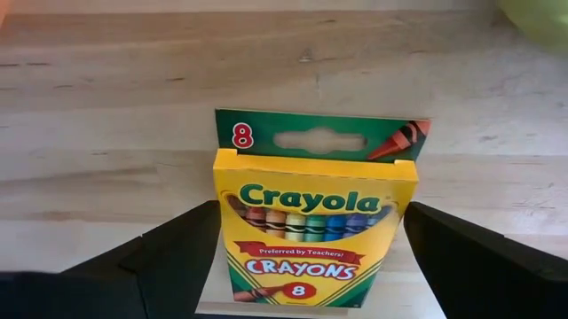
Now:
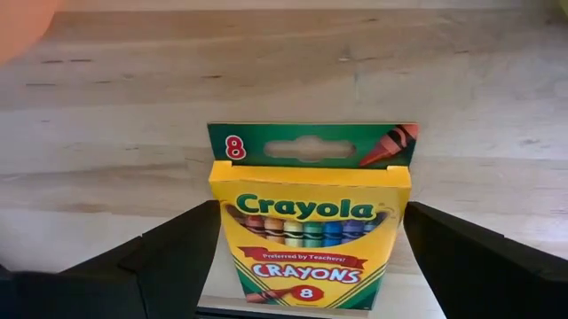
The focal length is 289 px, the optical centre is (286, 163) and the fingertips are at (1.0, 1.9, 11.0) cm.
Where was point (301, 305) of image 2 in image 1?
[291, 303]
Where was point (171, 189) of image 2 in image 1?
[142, 194]
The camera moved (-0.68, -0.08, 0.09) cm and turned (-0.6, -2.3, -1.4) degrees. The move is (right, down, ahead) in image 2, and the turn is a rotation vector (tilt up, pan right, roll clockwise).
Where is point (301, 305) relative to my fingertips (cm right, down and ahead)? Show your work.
Match in image 1: (291, 303)
Lens distortion: small
Without the rotation = (291, 303) rotated by (0.6, 2.3, 1.4) degrees = (299, 300)
Shift in y = 300 - 305 = -5 px, too small to triangulate
Depth by eye: about 14.3 cm
Right of the camera = (x - centre x) * depth / focal length = (301 - 286) * 14.3 / 289 = 0.7 cm
Down from the camera = (y - centre y) * depth / focal length = (305 - 163) * 14.3 / 289 = 7.0 cm
Offset = (right, down, depth) - fingertips = (0.7, 7.0, 14.3) - (1.0, 1.9, 11.0) = (-0.3, 5.1, 3.3) cm
Between the fingers? no
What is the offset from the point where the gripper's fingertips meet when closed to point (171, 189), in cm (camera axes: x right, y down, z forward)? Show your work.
Match in image 1: (142, 194)
Lens distortion: small, but the parallax is too slight for a reliable depth
Depth by eye: about 12.1 cm
Right of the camera = (x - centre x) * depth / focal length = (171 - 286) * 12.1 / 289 = -4.8 cm
Down from the camera = (y - centre y) * depth / focal length = (189 - 163) * 12.1 / 289 = 1.1 cm
Offset = (right, down, depth) - fingertips = (-4.8, 1.1, 12.1) - (1.0, 1.9, 11.0) = (-5.8, -0.8, 1.1) cm
Between the fingers? no
